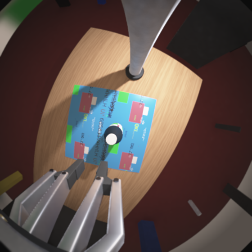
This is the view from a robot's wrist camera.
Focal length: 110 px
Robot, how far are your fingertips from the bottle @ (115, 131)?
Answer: around 21.2 centimeters
